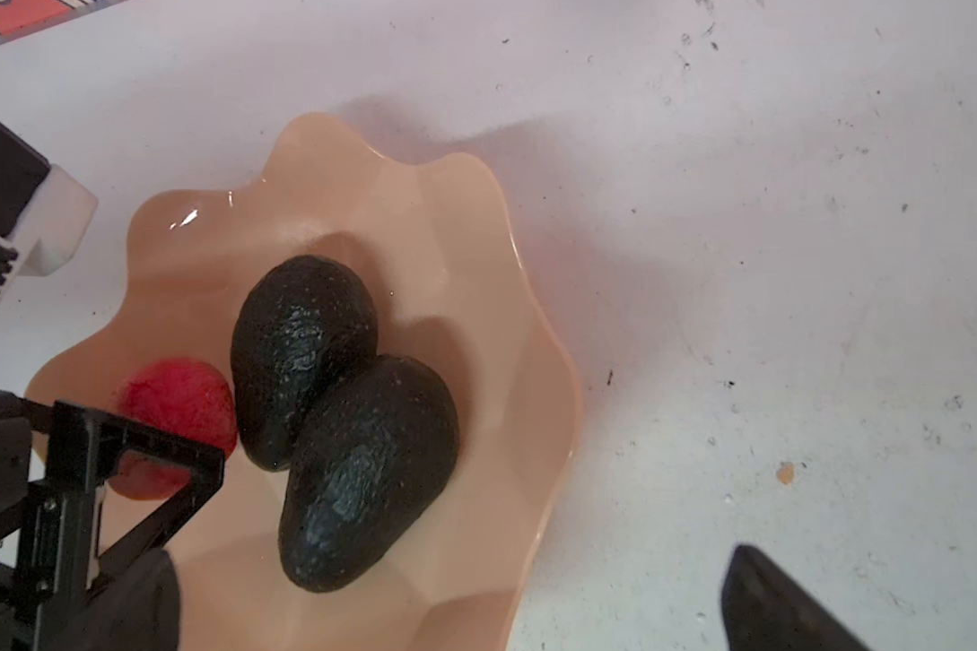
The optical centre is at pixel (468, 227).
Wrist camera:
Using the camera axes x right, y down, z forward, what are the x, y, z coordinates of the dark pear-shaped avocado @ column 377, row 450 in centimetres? -2.4, 7.4, 22.3
